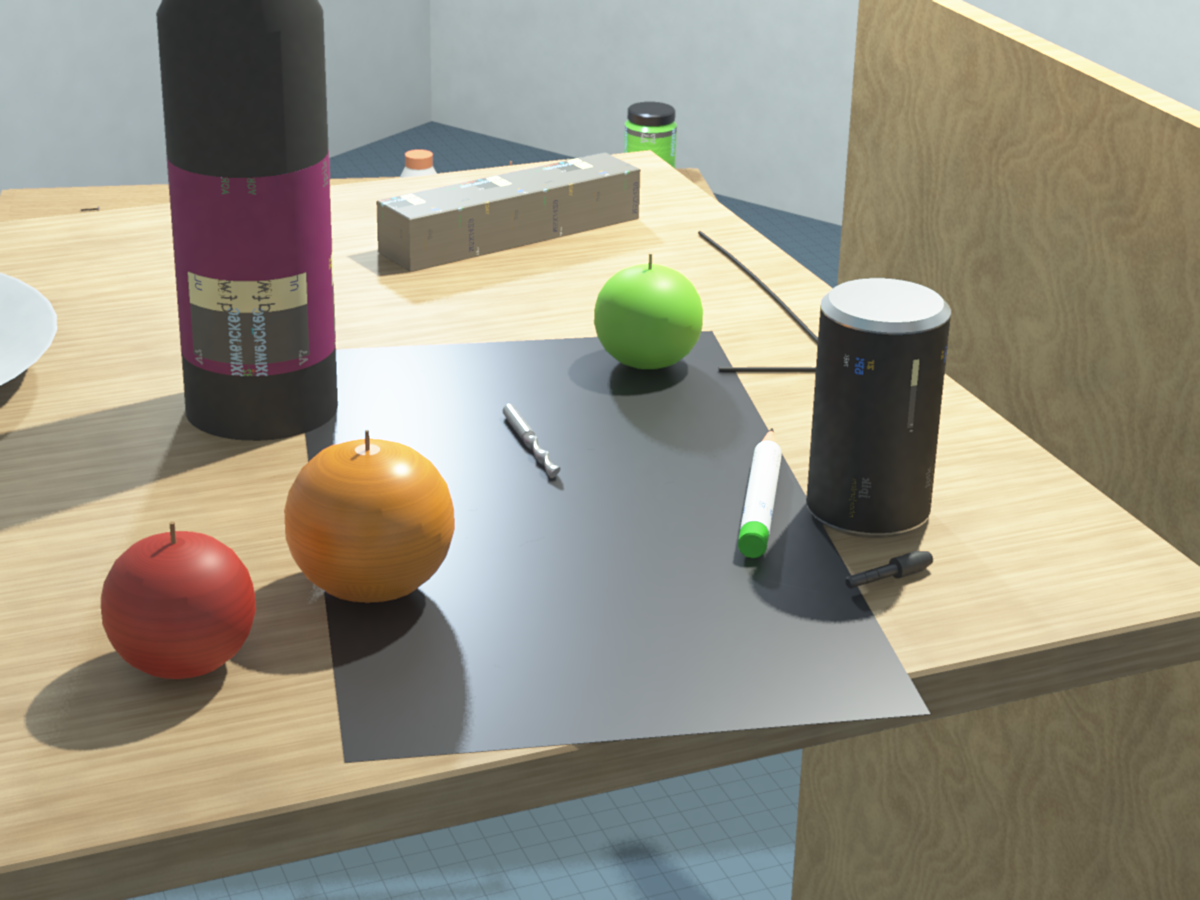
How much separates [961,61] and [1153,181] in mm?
243

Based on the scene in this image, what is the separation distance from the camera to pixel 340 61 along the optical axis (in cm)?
436.5

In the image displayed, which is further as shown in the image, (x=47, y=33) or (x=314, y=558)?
(x=47, y=33)

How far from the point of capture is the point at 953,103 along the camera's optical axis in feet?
5.202

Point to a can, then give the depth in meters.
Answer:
(877, 406), 1.064 meters

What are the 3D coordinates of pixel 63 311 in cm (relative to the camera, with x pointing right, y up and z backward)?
(-34.3, 8.8, -135.1)

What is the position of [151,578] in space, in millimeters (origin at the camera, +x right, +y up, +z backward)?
(-198, -57, -934)

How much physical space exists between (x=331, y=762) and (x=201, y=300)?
34.5cm

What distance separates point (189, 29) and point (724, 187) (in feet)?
10.529

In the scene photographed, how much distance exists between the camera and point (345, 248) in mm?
1462

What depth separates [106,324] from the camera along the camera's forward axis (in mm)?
1334

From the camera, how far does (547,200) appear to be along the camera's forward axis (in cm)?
147.0

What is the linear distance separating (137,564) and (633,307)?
1.336ft

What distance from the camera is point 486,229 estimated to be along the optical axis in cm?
144.8

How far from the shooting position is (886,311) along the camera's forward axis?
1059mm

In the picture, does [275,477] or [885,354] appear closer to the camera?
[885,354]

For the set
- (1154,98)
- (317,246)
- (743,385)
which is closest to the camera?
(317,246)

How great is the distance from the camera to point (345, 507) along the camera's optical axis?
98.8 centimetres
